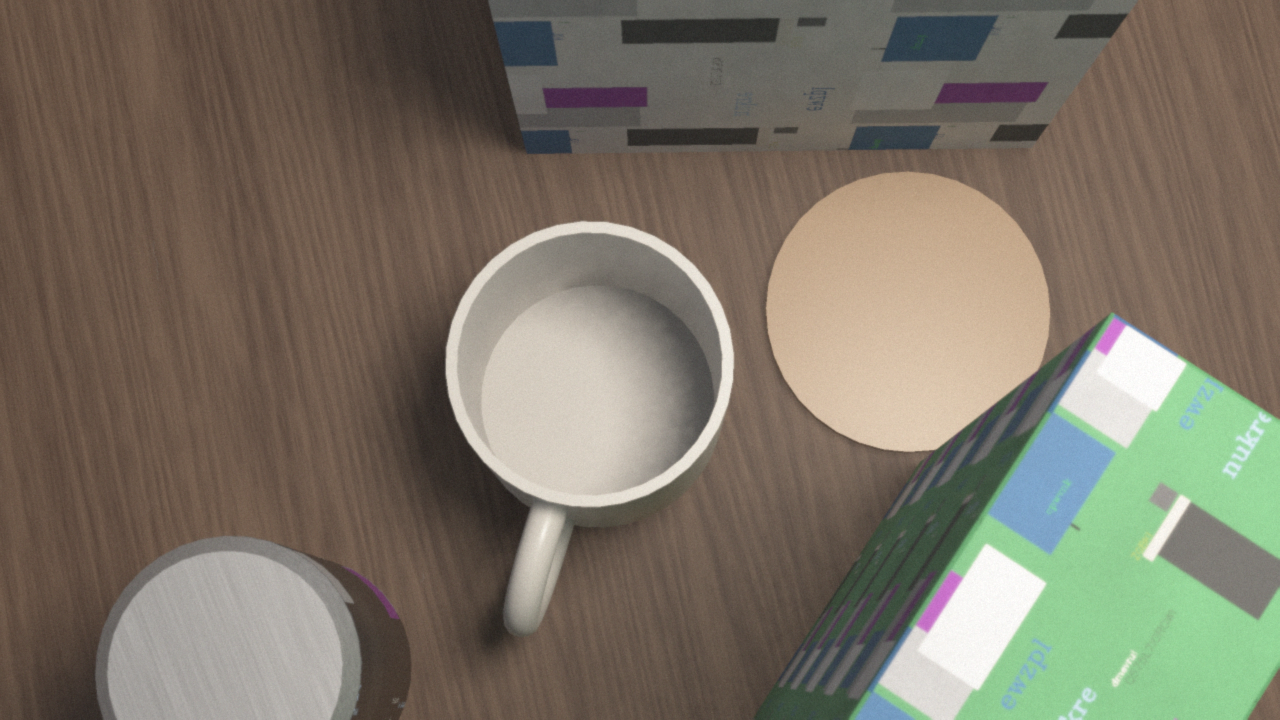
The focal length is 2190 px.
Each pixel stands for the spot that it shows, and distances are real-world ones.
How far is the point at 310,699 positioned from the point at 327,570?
40mm

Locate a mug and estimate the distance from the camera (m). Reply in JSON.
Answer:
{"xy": [587, 386], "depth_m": 0.667}

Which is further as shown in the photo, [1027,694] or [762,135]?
[762,135]

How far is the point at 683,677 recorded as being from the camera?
65.9 cm

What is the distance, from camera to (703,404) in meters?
0.666

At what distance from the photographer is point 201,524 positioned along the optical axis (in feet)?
2.185

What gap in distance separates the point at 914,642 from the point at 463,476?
308 mm

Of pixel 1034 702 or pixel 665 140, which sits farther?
pixel 665 140

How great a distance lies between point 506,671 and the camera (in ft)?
2.163

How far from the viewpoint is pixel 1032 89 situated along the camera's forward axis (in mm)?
610

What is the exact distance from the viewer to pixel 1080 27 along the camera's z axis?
551mm

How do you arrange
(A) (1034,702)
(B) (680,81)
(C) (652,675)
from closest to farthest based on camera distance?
1. (A) (1034,702)
2. (B) (680,81)
3. (C) (652,675)

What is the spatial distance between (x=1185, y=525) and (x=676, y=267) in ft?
0.774

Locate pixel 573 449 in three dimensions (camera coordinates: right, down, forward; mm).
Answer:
(-20, 27, 664)

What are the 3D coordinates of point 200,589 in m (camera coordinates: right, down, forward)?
(-0.109, 0.057, 0.542)

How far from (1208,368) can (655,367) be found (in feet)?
0.556

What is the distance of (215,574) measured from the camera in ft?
1.779

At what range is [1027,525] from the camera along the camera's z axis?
0.379 m
